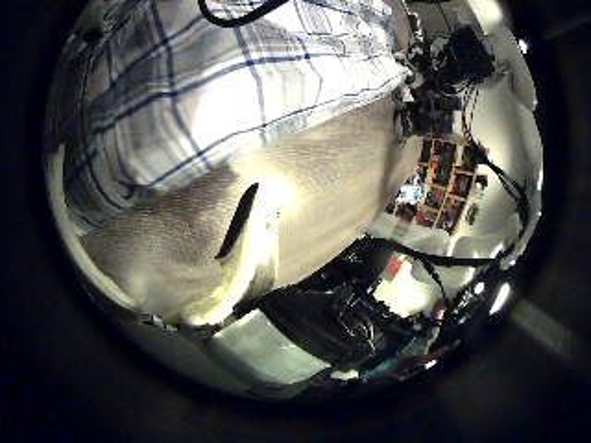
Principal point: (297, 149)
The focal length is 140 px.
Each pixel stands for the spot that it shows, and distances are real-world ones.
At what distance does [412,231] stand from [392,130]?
321 mm

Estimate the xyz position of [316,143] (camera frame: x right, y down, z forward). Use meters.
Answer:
(0.018, -0.006, 0.134)

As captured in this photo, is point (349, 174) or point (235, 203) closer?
point (235, 203)

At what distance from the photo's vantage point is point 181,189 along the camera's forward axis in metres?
0.07

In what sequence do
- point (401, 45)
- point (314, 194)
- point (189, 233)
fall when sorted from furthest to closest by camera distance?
point (401, 45), point (314, 194), point (189, 233)

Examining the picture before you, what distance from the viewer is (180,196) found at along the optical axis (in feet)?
0.23

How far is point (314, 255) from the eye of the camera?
0.561ft

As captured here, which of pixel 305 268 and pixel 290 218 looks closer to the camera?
pixel 290 218

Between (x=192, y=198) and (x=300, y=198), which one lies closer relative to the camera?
(x=192, y=198)

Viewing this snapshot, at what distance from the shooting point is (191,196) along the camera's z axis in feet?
0.25

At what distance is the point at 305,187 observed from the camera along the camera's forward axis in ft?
0.44

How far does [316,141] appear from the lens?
0.439 feet

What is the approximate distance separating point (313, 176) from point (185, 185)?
109mm

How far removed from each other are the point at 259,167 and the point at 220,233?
0.06 meters

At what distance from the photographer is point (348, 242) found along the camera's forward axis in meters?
0.23

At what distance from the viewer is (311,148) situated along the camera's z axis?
0.13 metres

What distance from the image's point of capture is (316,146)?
0.442 ft

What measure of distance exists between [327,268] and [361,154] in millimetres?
377

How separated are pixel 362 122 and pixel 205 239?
0.21 meters

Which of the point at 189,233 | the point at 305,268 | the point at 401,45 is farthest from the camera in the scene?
the point at 401,45

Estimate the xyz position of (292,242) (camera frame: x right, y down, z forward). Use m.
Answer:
(-0.006, 0.105, 0.139)

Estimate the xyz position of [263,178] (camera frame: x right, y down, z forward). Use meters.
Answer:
(-0.027, 0.022, 0.107)

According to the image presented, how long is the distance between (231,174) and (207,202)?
0.088 feet
